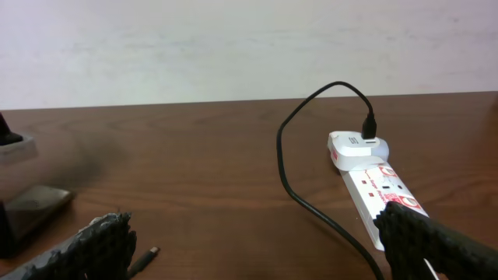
- camera-to-phone at x=32, y=207 distance: 0.333 meters.
- the phone at x=32, y=207 lateral offset relative to the gripper: Left by 0.287 meters.
